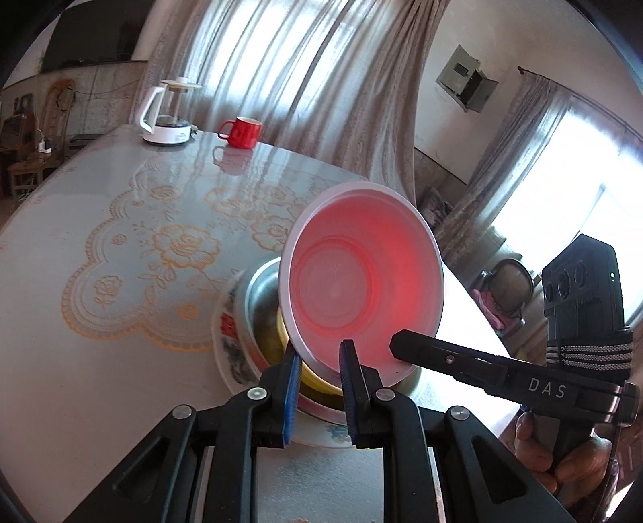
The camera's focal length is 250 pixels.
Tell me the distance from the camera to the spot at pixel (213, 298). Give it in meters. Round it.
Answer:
0.24 metres
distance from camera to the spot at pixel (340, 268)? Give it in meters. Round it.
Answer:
0.16 metres
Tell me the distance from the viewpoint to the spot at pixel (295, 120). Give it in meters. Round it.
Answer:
1.56 metres
